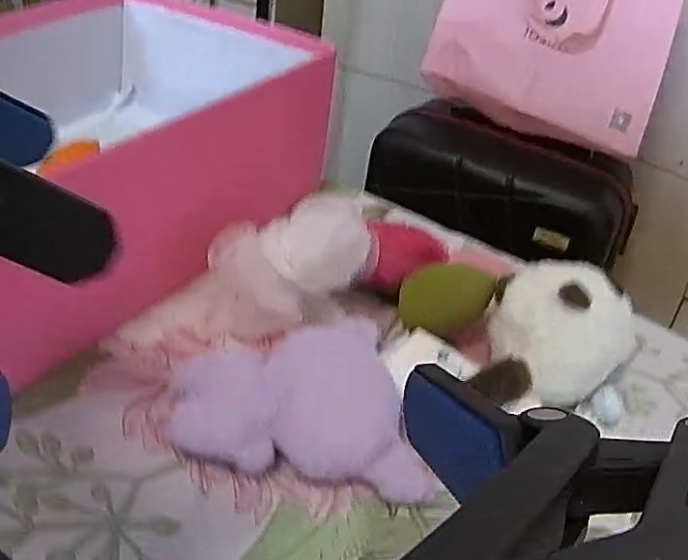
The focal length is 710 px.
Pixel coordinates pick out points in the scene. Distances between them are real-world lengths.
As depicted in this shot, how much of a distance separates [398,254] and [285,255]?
7.1cm

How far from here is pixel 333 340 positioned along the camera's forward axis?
0.340 m

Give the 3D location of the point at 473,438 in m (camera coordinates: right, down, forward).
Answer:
(0.021, 0.025, 0.110)

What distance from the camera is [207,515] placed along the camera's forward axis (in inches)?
11.32

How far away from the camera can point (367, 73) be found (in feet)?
3.794

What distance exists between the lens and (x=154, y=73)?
541mm

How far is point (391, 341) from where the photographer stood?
39.7cm

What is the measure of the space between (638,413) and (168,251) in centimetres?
27.6

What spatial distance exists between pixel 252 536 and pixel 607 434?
19.4 centimetres

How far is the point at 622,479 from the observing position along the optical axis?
0.298 feet

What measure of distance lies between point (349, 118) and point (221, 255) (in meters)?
0.884

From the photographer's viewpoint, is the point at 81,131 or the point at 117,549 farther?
the point at 81,131

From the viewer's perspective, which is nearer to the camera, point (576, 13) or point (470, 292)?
point (470, 292)

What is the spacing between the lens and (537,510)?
0.247ft

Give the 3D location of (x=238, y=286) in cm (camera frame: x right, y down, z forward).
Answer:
(-5.5, 0.4, 37.1)

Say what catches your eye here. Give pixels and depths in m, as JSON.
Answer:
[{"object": "floral bedspread", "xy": [99, 508], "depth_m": 0.279}, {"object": "white-and-pink fluffy toy", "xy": [311, 251], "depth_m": 0.359}, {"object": "pink box", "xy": [157, 169], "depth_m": 0.337}, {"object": "lilac plush", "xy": [297, 411], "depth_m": 0.304}]

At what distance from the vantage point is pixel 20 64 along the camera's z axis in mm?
463

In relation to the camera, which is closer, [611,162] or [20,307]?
[20,307]
